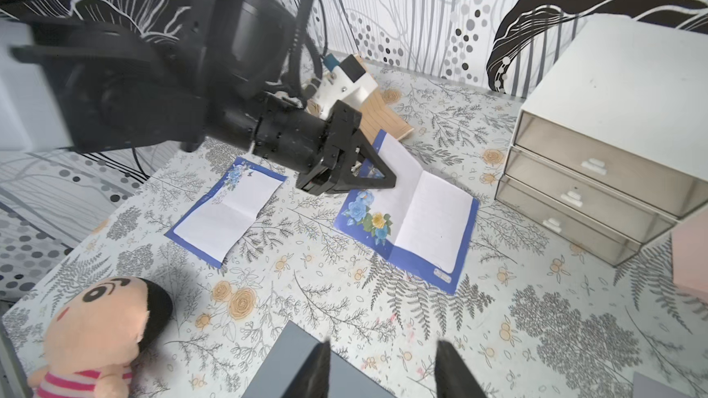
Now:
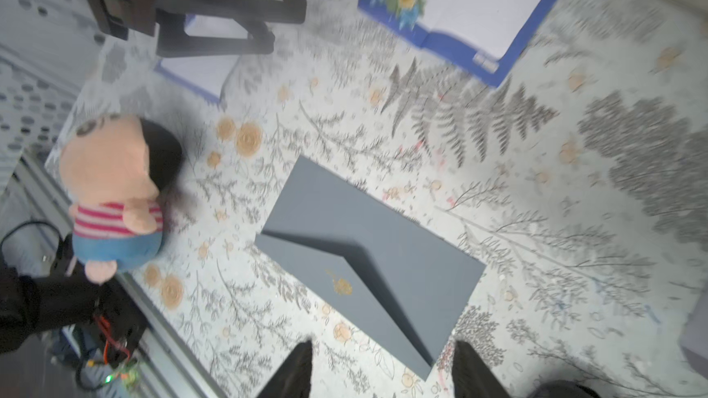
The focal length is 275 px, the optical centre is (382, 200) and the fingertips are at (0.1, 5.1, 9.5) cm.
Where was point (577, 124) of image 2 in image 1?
[508, 309]
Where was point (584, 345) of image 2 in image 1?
out of view
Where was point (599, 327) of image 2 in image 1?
out of view
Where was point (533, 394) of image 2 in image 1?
out of view
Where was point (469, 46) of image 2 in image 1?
[429, 262]
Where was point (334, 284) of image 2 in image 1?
out of view
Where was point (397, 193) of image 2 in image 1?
[375, 362]
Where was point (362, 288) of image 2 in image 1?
out of view
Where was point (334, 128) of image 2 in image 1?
[322, 298]
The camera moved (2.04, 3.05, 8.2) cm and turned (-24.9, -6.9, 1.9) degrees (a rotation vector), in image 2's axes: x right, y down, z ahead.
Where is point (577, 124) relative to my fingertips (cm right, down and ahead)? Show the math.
Match in image 1: (508, 309)
Lens distortion: small, but non-square pixels can throw off triangulation
Estimated depth ≈ 22.8 cm
Right of the camera ≈ 16.2 cm
Down from the camera ≈ -5.9 cm
Offset = (right, down, depth) - fingertips = (16.2, -5.9, 22.8) - (0.1, 5.1, 9.5) = (16.1, -11.0, 13.3) cm
Is that point where the fingertips would close? no
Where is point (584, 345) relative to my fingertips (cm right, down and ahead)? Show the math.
Match in image 1: out of view, so can't triangulate
Estimated depth ≈ 21.2 cm
Right of the camera ≈ 15.7 cm
Down from the camera ≈ 10.4 cm
Offset = (right, down, depth) - fingertips = (15.7, 10.4, 21.2) - (0.1, 5.1, 9.5) = (15.6, 5.3, 11.7) cm
Is that point where the fingertips would close? no
